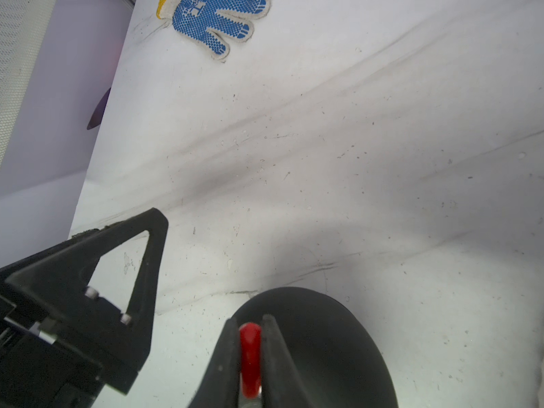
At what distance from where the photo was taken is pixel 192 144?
31.4cm

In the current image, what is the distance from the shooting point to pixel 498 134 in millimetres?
202

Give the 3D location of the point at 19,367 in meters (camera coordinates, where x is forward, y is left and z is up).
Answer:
(0.081, 0.101, -0.061)

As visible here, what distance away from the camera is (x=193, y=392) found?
0.25 meters

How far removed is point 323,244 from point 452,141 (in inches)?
5.34

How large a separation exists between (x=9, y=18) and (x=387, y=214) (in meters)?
0.44

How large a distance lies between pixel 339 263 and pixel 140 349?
0.17 metres

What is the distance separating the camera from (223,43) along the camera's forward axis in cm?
32.1

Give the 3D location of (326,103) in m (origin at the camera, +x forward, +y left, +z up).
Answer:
(0.256, -0.057, 0.102)

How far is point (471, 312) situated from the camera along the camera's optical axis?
0.19 m

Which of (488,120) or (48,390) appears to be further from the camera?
(488,120)

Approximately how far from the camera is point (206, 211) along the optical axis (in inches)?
11.28

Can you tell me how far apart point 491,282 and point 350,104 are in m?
0.18

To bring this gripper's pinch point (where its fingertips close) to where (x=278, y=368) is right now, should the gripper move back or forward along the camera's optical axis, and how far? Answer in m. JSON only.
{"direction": "back", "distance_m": 0.028}

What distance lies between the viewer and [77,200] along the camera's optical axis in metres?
0.42

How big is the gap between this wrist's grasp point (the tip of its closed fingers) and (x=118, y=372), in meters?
0.07

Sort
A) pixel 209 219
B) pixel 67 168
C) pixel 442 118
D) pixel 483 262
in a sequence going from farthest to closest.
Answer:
pixel 67 168 → pixel 209 219 → pixel 442 118 → pixel 483 262

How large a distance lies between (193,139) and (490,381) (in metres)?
0.36

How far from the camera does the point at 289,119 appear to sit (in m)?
0.27

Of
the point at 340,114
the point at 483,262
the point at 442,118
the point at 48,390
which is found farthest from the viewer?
the point at 340,114

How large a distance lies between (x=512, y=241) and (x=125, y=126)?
1.635 feet

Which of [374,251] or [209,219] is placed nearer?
[374,251]

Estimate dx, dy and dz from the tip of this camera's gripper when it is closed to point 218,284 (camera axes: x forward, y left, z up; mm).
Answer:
(168, 54, -38)

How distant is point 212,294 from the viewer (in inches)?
10.37

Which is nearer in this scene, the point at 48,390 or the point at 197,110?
the point at 48,390

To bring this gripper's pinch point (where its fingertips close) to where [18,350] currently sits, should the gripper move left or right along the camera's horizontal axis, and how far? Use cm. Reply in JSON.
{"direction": "left", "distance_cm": 9.1}

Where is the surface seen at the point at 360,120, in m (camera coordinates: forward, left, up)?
(0.240, -0.088, 0.079)
